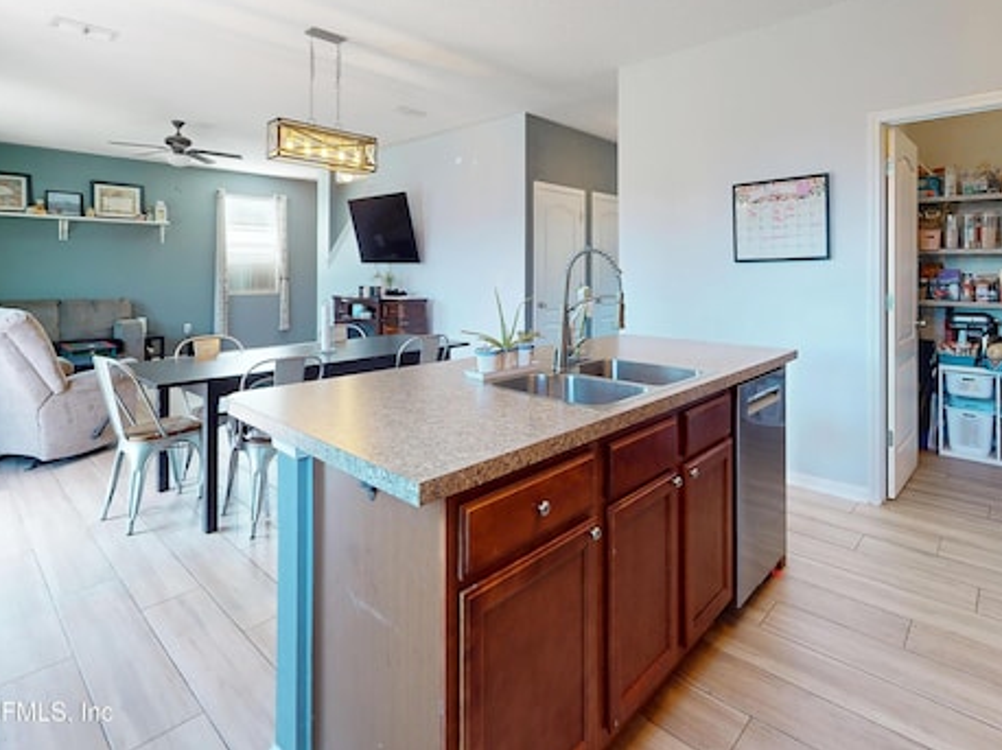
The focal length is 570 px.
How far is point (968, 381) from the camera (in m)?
3.672
